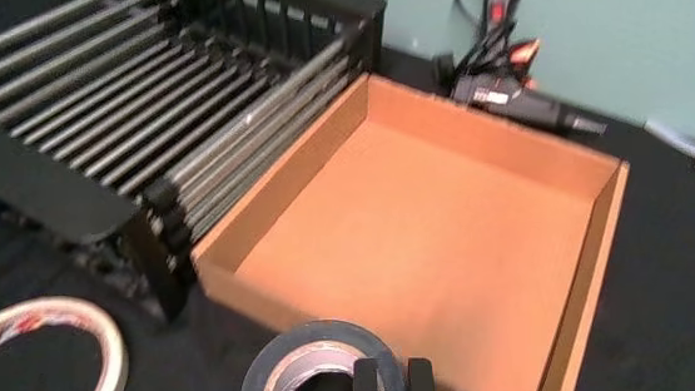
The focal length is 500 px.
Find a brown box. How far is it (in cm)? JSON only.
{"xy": [437, 224], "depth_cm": 33.7}
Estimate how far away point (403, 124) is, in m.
0.395
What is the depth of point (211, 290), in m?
0.284
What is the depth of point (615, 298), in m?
0.305
